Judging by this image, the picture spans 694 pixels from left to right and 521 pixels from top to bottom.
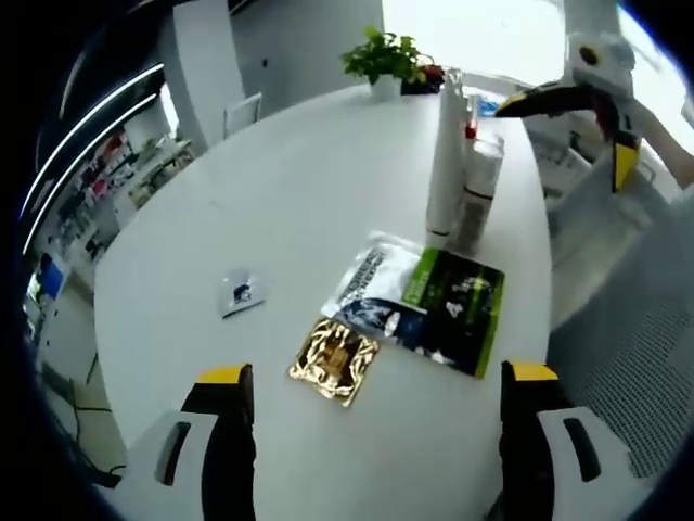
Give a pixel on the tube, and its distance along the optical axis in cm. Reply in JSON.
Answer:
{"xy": [442, 163], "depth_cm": 16.0}

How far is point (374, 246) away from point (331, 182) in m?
0.166

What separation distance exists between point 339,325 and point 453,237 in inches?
5.53

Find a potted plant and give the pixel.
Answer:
[385,56]

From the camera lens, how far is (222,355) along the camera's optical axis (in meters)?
0.188

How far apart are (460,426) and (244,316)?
23.0cm

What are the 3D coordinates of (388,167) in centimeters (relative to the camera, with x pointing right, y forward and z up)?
(3.4, 37.0, 17.2)

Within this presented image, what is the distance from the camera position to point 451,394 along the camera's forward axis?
15.4 centimetres

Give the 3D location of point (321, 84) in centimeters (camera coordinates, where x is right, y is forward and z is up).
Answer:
(-52.5, 189.5, 201.8)

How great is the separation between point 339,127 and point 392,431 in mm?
676

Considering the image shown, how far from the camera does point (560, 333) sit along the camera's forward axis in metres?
0.173

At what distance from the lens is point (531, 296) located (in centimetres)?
19.6

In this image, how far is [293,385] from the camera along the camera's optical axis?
17.0cm

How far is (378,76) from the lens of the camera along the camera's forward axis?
0.690 m

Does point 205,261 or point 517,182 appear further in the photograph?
point 517,182

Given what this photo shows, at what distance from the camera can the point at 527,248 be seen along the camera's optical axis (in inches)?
9.28

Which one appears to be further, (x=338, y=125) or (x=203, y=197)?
(x=338, y=125)

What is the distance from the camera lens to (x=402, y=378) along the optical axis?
6.63 inches
